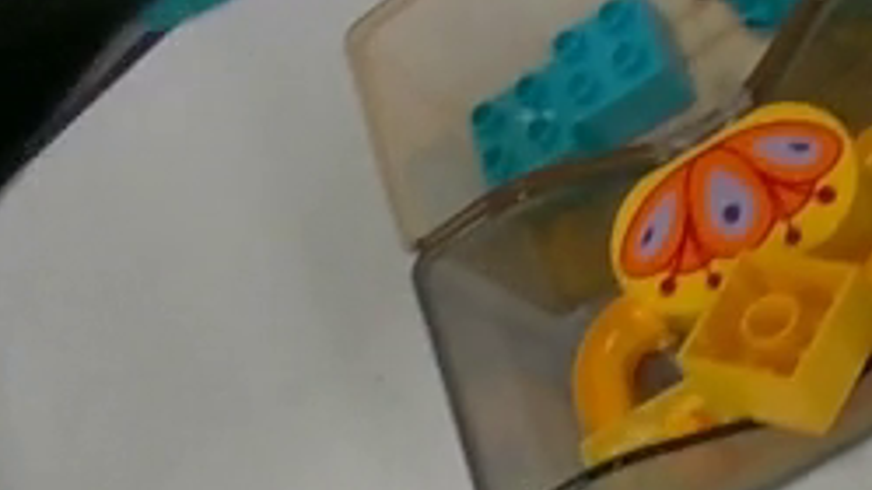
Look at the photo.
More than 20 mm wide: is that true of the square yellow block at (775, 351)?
Yes.
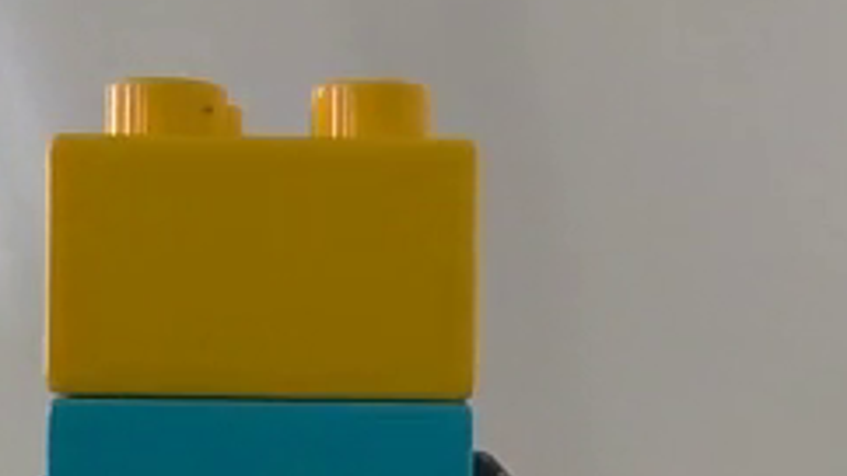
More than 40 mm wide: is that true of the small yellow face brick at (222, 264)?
No.
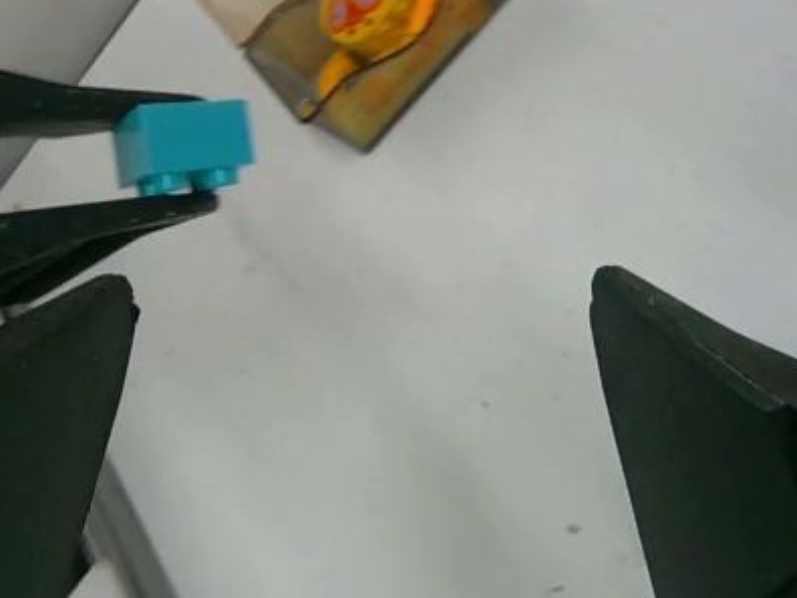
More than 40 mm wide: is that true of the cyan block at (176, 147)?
No.
